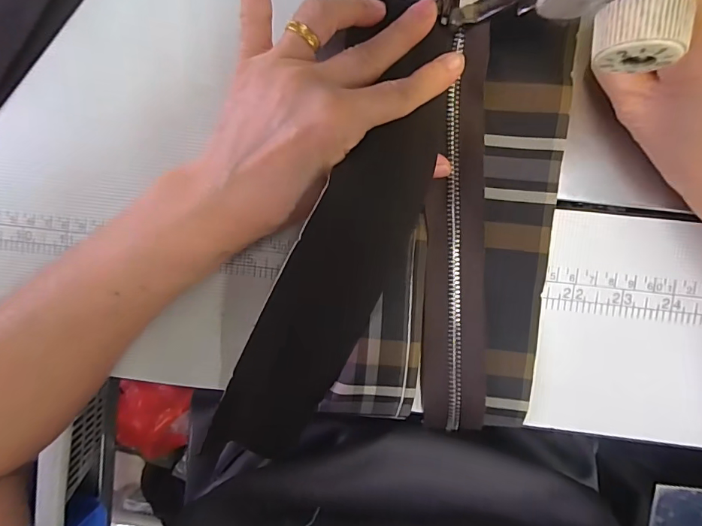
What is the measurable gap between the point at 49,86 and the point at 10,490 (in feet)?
0.698

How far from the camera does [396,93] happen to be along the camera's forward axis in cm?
19.8

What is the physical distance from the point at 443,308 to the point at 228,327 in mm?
119

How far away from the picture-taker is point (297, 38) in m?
0.192

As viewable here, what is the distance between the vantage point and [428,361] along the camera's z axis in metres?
0.233

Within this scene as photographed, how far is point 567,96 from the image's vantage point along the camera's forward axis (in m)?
0.214

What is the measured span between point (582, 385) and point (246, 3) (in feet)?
0.831

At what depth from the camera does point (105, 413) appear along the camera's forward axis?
507 millimetres

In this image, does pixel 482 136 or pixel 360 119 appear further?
pixel 482 136

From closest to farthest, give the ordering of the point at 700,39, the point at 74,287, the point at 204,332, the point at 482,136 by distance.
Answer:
the point at 700,39
the point at 74,287
the point at 482,136
the point at 204,332

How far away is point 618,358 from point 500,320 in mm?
67

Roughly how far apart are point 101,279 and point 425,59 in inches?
7.38

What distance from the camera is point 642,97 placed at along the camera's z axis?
7.50 inches

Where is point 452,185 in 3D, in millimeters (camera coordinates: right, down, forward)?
(53, -40, 225)

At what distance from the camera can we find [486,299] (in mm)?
230

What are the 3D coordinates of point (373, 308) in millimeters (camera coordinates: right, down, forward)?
(12, 24, 224)

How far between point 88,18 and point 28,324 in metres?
0.161

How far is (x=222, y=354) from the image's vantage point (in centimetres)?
24.3

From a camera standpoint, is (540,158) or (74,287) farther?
(540,158)

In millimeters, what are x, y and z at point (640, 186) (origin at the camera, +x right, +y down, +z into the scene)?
(148, -39, 219)

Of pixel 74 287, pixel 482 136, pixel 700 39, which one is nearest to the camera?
pixel 700 39

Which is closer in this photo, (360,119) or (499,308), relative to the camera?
(360,119)

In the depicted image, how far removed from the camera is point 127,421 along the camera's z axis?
784 millimetres
